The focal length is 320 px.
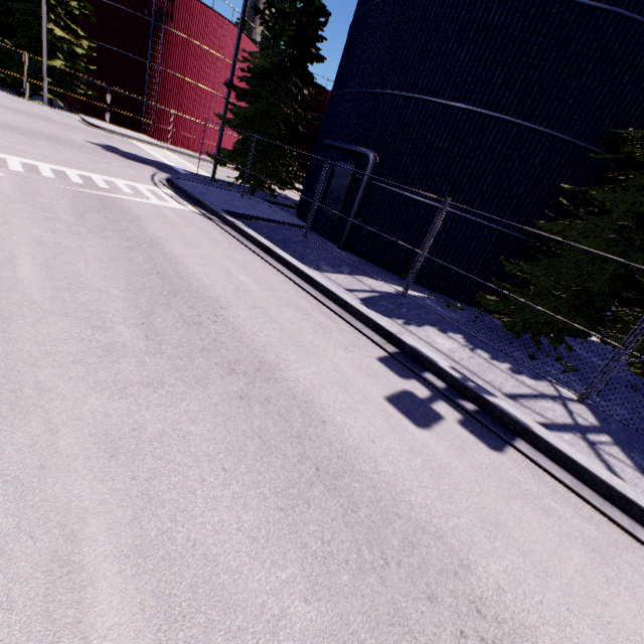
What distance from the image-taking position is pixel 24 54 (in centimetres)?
2331

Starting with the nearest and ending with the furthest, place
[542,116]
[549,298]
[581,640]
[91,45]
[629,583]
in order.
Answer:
1. [581,640]
2. [629,583]
3. [549,298]
4. [542,116]
5. [91,45]

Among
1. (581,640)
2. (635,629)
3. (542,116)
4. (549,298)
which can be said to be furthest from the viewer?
(542,116)

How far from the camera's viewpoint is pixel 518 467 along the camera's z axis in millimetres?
4672

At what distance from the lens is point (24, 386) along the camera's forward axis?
124 inches

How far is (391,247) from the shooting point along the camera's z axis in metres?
13.0

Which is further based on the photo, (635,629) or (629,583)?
(629,583)

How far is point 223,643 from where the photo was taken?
2027 mm

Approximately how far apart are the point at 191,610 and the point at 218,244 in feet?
28.1

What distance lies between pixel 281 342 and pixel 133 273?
3108 millimetres

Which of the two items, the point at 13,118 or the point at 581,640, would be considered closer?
the point at 581,640

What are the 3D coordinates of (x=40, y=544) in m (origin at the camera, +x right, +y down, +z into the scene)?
(-1.88, 1.49, 2.15)

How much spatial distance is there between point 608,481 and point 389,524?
373 cm

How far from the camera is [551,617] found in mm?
2879

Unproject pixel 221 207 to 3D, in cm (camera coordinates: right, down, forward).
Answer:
(-395, -450, 1270)

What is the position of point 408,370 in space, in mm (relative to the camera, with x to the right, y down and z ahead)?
(1659, 941, 6211)

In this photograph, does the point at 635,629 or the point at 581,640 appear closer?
the point at 581,640

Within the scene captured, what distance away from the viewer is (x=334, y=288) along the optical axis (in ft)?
27.2

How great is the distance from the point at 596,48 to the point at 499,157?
3.45 m

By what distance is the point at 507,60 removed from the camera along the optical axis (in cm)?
1006

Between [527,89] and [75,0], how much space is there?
35459 millimetres

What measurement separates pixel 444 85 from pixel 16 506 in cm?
1432

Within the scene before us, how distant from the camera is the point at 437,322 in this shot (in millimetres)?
9336
